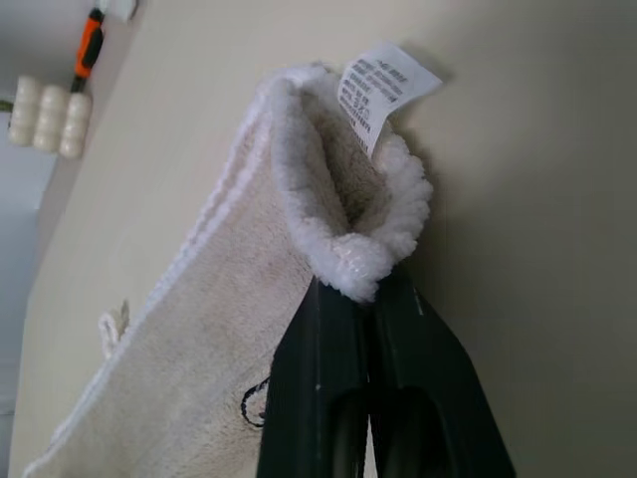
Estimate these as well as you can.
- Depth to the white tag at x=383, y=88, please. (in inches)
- About 4.0 in from the camera.
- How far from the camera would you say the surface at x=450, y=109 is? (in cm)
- Approximately 9.2 cm.
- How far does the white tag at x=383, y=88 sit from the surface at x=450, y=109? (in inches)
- Roughly 0.7 in in a straight line.
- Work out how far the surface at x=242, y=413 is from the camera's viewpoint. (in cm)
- Looks like 12.9 cm.
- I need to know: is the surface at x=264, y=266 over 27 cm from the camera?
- no
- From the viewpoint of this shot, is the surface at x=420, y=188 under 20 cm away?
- yes
